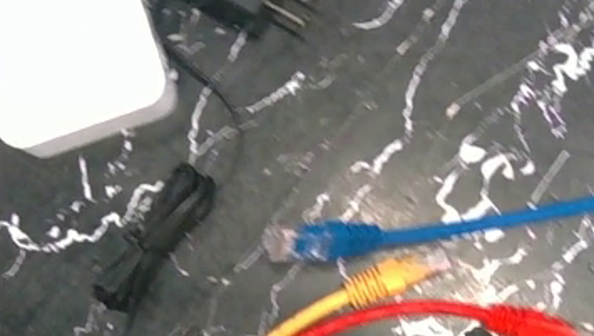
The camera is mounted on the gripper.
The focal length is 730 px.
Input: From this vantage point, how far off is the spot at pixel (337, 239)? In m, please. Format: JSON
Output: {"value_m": 0.262}
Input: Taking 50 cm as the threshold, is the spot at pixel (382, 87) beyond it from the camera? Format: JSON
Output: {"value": false}
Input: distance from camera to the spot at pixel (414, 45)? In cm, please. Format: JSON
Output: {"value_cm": 31.0}
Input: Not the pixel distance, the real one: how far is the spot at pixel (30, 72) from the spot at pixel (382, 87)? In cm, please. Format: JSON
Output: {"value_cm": 14.0}
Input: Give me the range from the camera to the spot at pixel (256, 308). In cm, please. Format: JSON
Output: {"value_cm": 29.4}
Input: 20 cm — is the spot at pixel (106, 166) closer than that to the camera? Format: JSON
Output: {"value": false}
